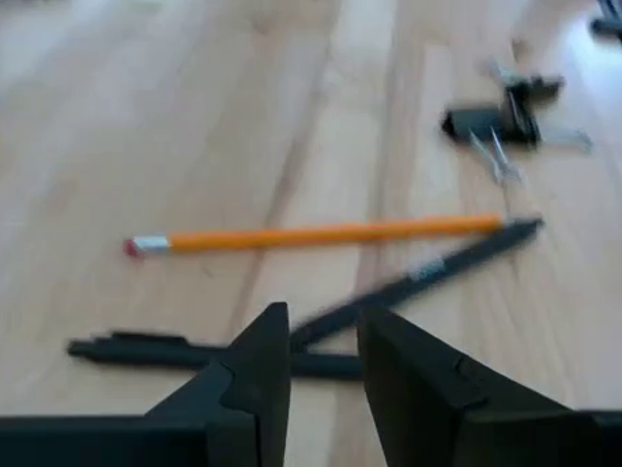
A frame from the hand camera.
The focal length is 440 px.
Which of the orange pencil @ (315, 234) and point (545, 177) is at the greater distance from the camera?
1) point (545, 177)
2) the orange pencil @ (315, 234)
1) point (545, 177)
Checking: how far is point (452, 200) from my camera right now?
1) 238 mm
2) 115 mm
1) 238 mm
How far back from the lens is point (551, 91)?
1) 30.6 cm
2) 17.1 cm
1) 30.6 cm
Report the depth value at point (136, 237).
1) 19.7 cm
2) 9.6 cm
1) 19.7 cm
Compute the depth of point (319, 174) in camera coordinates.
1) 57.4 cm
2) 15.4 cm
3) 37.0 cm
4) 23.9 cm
4) 23.9 cm
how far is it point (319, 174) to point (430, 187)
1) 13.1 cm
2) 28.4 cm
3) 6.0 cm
3) 6.0 cm
